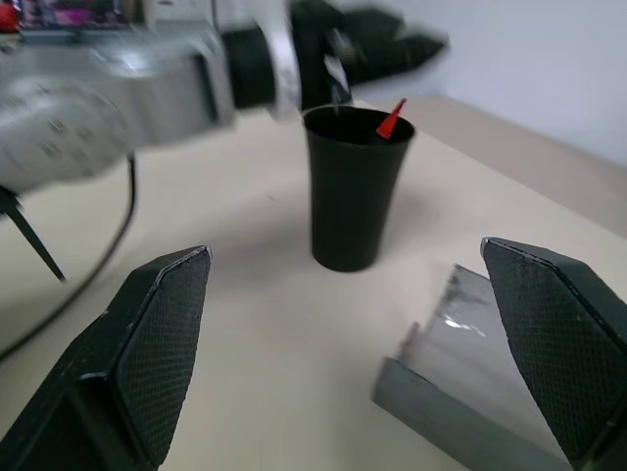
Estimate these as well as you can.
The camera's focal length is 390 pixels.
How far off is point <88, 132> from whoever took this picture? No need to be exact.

7 inches.

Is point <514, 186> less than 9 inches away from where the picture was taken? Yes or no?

No.

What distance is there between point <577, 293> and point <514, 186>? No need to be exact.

17 inches.

